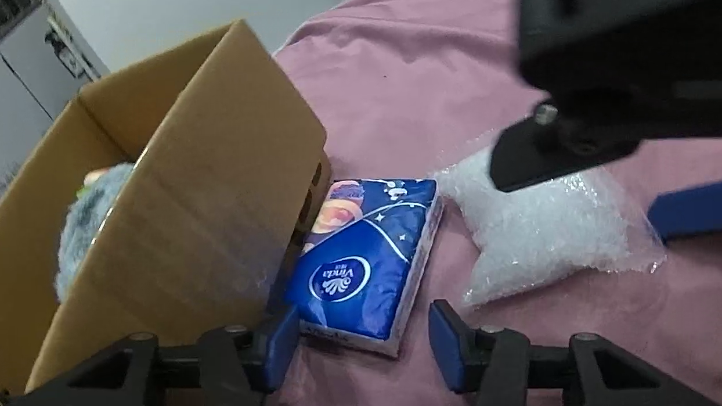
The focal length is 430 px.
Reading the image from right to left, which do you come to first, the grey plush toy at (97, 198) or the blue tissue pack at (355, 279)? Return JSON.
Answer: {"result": "the blue tissue pack"}
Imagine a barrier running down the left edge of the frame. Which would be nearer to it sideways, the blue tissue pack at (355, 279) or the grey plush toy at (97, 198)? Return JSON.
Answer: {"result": "the grey plush toy"}
